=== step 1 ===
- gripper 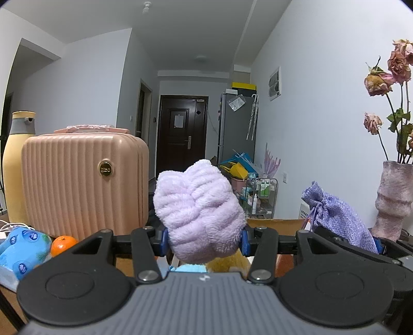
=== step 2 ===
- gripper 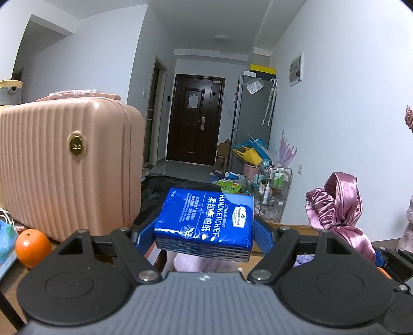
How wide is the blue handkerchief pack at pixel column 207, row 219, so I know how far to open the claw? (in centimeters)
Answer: Something like 6.7 cm.
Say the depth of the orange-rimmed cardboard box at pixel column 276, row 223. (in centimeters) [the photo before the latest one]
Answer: It's about 41.3 cm away.
